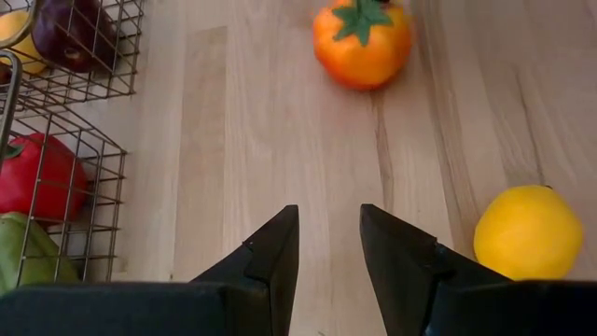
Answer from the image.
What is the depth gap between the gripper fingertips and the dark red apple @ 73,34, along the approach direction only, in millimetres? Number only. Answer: 221
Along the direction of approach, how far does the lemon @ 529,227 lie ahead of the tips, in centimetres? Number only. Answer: 6.1
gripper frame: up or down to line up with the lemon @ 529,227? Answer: down
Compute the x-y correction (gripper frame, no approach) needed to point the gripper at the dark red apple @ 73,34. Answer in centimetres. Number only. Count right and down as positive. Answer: [-23.3, -8.1]
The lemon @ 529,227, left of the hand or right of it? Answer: right
